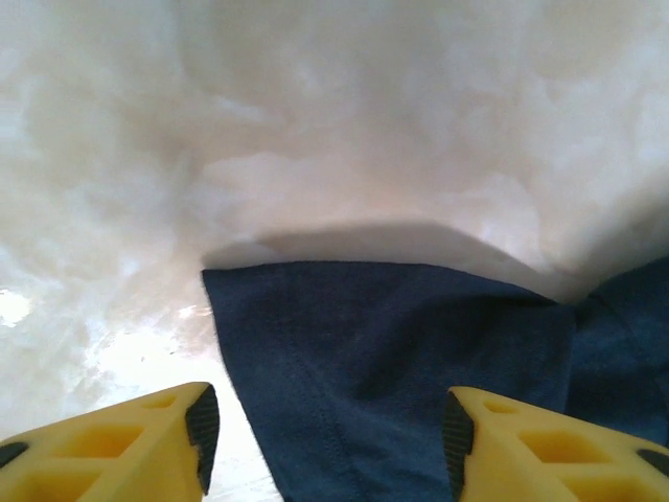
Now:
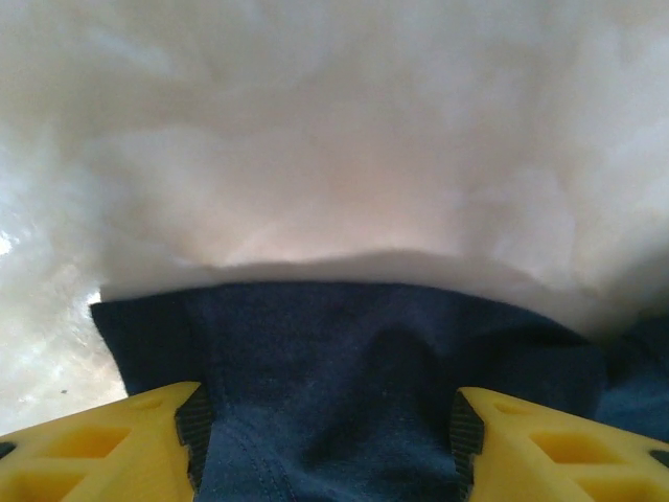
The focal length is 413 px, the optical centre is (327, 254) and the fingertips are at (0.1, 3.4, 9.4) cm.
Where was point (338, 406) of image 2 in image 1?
[379, 357]
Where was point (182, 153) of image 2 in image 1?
[266, 171]
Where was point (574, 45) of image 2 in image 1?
[518, 91]
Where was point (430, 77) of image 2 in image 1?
[424, 116]
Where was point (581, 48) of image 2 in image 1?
[523, 93]
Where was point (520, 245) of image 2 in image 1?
[500, 231]
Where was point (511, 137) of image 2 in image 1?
[484, 153]
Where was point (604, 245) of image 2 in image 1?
[564, 231]
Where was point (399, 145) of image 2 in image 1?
[407, 161]
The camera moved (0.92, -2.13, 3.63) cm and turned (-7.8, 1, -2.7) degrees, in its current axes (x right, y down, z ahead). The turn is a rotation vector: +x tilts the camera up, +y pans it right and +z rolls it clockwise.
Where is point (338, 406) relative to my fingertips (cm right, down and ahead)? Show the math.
Same point in image 1: (379, 357)
Lens distortion: small
Without the rotation = (379, 357) rotated by (7.8, -1, 2.7) degrees = (367, 301)
Disparity in y = 301 − 406 = -105 px
Pixels from centre = 301 − 254 = 47 px
Depth = (focal length × move down − pixels from centre × move ahead) / disparity = (413 × (-2.13) − 47 × 3.63) / (-105) = (-879.69 − 170.61) / (-105) = -1050.3 / (-105) = 10.0 cm
Right of the camera = (x − centre x) × depth / focal length = (338 − 327) × 10.0 / 413 = 0.3 cm
Down from the camera = (y − centre y) × depth / focal length = (406 − 254) × 10.0 / 413 = 3.7 cm
From the fingertips = (right, down, depth) − fingertips = (0.3, 3.7, 10.0) − (0.1, 3.4, 9.4) = (0.2, 0.3, 0.6) cm
Would the fingertips close on that exact spot? yes
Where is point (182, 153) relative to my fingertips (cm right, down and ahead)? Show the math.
Same point in image 1: (266, 171)
Lens distortion: small
Without the rotation = (266, 171) rotated by (7.8, -1, 2.7) degrees = (262, 107)
Disparity in x = 262 − 182 = 80 px
Pixels from centre = 262 − 327 = -65 px
Depth = (focal length × move right − pixels from centre × move ahead) / disparity = (413 × 0.92 − (-65) × 3.63) / 80 = (379.96 − (-235.95)) / 80 = 615.91 / 80 = 7.7 cm
Right of the camera = (x − centre x) × depth / focal length = (182 − 327) × 7.7 / 413 = -2.7 cm
Down from the camera = (y − centre y) × depth / focal length = (153 − 254) × 7.7 / 413 = -1.9 cm
From the fingertips = (right, down, depth) − fingertips = (-2.7, -1.9, 7.7) − (0.1, 3.4, 9.4) = (-2.8, -5.3, -1.7) cm
Would the fingertips close on that exact spot? no
